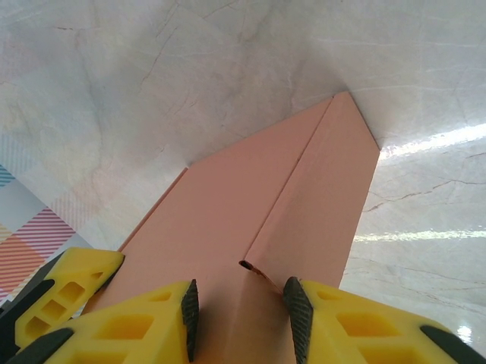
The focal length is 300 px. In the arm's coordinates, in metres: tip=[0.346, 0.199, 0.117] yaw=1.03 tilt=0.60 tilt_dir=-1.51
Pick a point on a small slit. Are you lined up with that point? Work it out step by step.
Small slit: pixel (247, 265)
Spot straight below the gripper: (244, 295)
Offset right in the image ≈ -0.003 m
Offset up in the image ≈ 0.007 m
Image right, in the arm's axes = (cos(yaw), sin(yaw)) = (cos(1.03), sin(1.03)) = (0.515, 0.857)
Image up, in the arm's axes = (-sin(yaw), cos(yaw)) = (-0.857, 0.515)
Move = offset right * image right + offset up * image up = -0.003 * (0.515, 0.857) + 0.007 * (-0.857, 0.515) = (-0.008, 0.001) m
Goal = tip + move = (0.346, 0.199) + (-0.008, 0.001) = (0.338, 0.200) m
Length of the move = sqrt((-0.008)^2 + 0.001^2) = 0.008 m
Lined up (within 0.02 m)? 0.008 < 0.02, so yes
